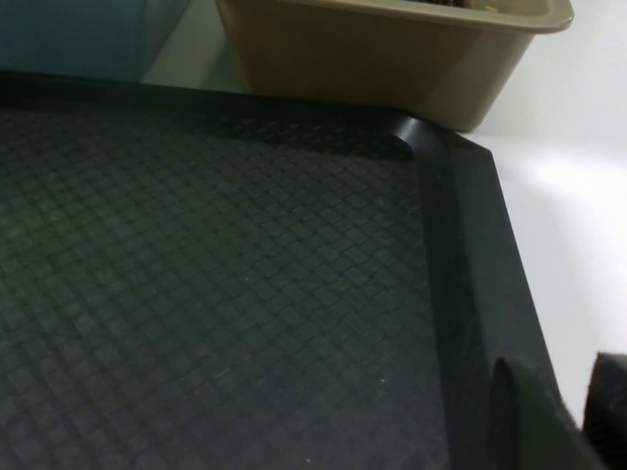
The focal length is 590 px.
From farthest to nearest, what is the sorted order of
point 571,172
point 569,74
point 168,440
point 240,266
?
1. point 569,74
2. point 571,172
3. point 240,266
4. point 168,440

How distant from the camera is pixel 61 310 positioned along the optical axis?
0.889ft

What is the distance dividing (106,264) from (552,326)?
21.5cm

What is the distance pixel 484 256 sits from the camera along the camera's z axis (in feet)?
0.872

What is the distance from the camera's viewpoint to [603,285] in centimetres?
29.6

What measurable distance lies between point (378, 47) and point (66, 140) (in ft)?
0.639

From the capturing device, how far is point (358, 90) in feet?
1.256

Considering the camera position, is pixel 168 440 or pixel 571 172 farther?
pixel 571 172

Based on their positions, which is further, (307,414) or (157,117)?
(157,117)

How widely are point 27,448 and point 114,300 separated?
0.073 metres

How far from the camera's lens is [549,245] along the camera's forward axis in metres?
0.317

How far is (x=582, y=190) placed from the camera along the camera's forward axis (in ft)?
1.169

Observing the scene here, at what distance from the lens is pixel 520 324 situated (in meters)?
0.238

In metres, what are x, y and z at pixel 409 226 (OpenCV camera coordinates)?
(0.053, -0.005, 0.324)

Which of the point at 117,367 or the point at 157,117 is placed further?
the point at 157,117

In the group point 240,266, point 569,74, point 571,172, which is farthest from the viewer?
point 569,74

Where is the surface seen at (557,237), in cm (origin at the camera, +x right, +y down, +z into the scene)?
(13.5, 0.1, 32.2)

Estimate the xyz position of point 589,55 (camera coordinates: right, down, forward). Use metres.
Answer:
(0.237, -0.154, 0.501)

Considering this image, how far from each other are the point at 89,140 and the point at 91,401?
0.187m

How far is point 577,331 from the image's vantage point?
0.273 metres

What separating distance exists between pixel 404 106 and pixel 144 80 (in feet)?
0.606

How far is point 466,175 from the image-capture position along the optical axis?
1.019ft

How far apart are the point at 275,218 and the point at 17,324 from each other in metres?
0.131
